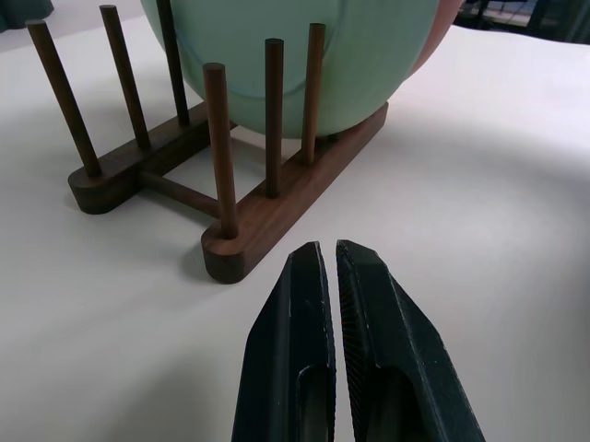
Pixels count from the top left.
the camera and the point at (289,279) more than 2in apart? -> yep
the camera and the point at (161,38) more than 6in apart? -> yep
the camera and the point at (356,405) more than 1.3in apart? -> yep
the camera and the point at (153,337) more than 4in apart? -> yep
